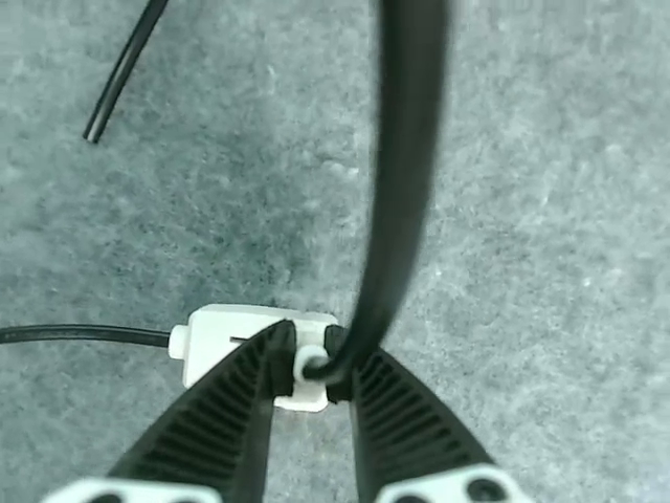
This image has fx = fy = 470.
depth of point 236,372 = 10.4 cm
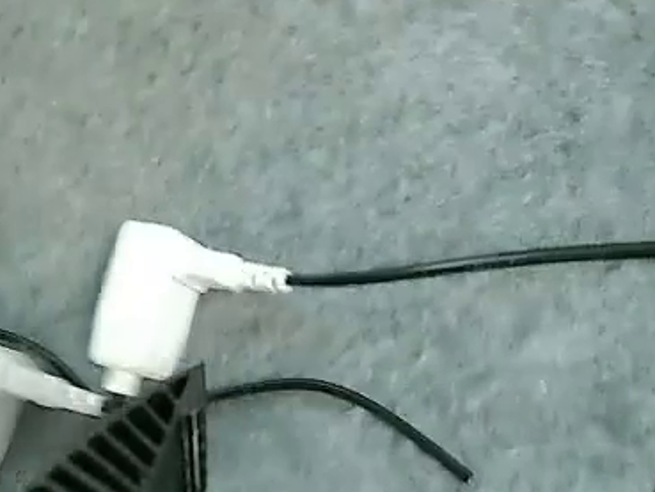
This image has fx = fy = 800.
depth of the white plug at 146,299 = 24.9 cm
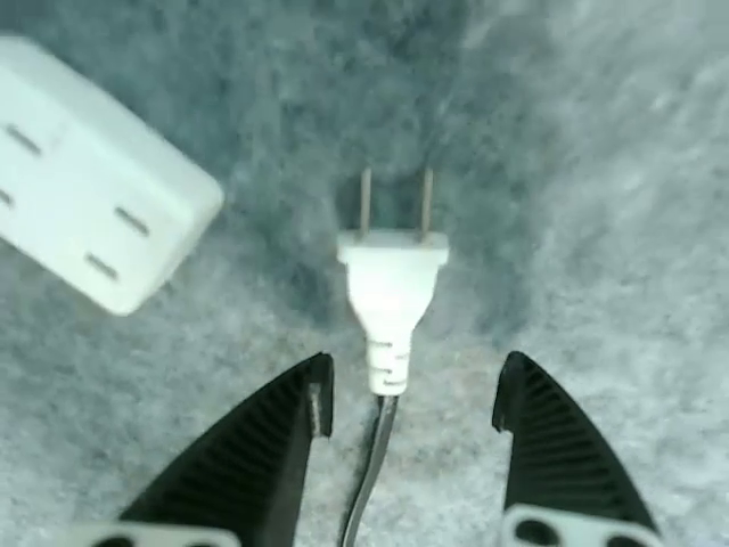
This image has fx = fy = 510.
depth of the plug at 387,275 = 10.6 cm
